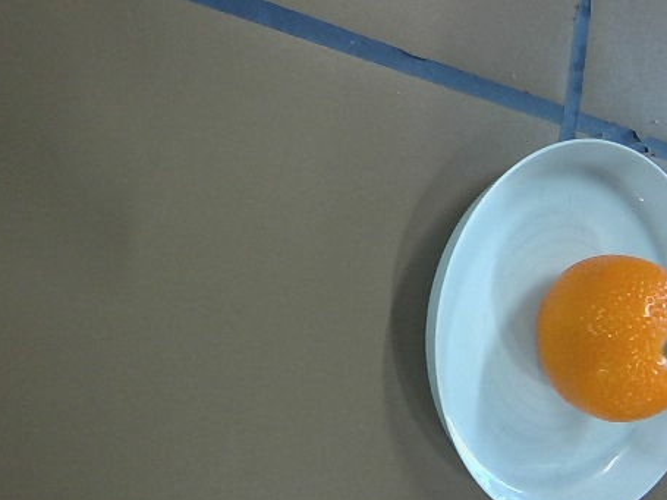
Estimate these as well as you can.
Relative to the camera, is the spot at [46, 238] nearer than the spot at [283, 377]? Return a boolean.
true
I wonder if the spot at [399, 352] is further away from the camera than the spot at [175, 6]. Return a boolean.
true
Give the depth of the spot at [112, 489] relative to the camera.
25.1 centimeters
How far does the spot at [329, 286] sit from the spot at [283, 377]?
4.2 centimeters
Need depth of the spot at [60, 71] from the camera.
23.7 centimeters
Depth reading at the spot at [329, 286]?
28.7 centimeters
